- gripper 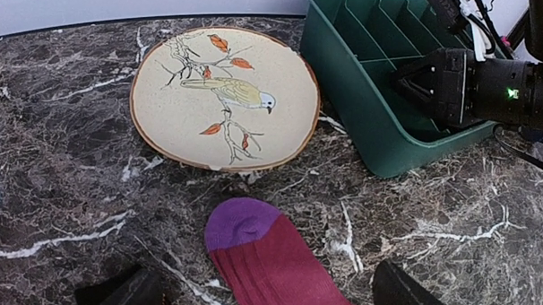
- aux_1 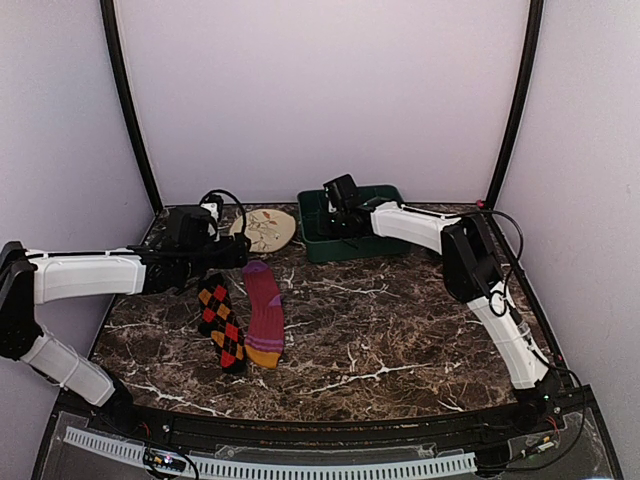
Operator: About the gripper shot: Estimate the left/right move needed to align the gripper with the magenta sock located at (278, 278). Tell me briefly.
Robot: About 1.2 cm right, I think.
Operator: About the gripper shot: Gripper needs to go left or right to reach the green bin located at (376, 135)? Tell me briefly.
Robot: My answer: right.
